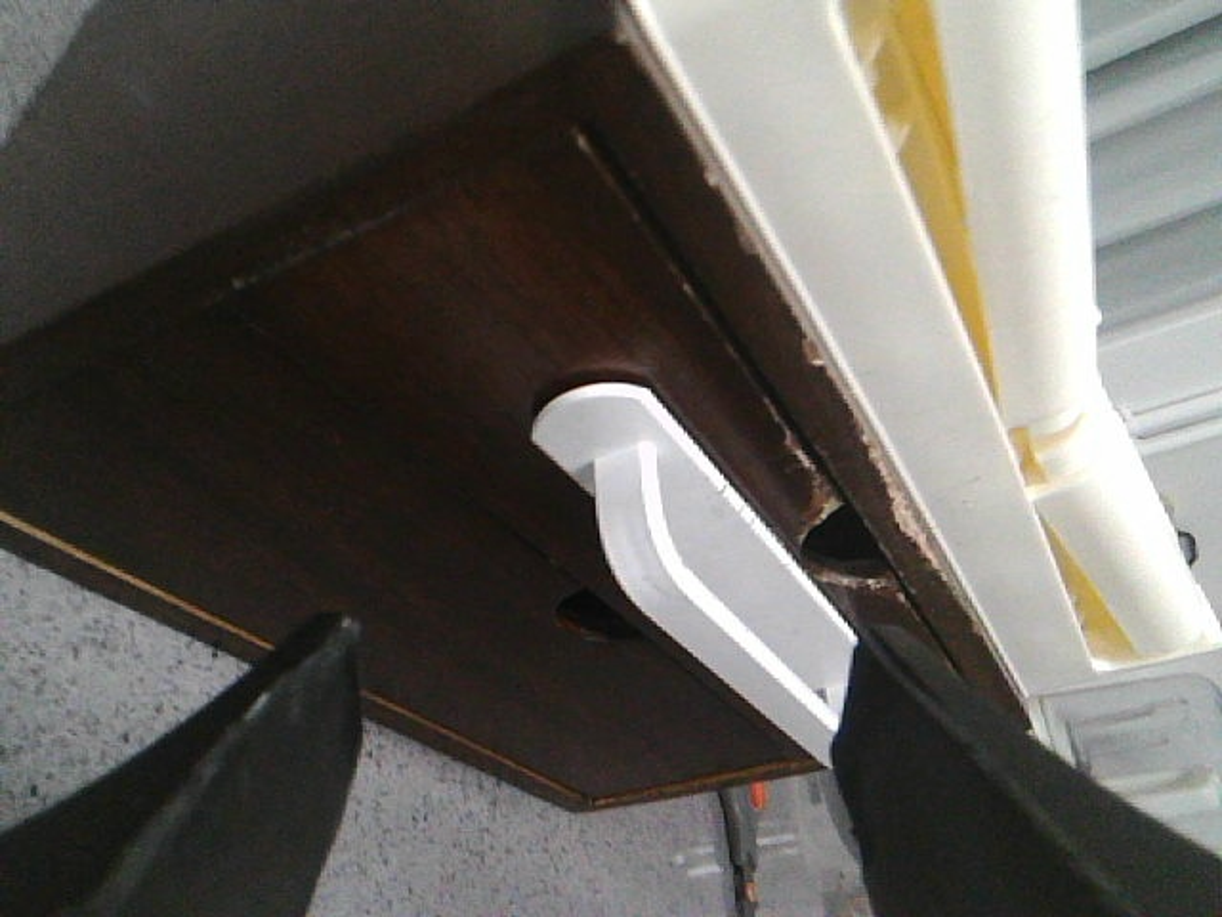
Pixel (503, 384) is 5.7 in above the work surface.
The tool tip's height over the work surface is 7.2 in.
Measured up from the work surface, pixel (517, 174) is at 7.0 in.
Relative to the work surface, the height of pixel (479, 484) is 4.8 in.
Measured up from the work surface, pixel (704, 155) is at 8.1 in.
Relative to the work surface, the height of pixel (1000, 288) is 9.5 in.
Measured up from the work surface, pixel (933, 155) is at 9.4 in.
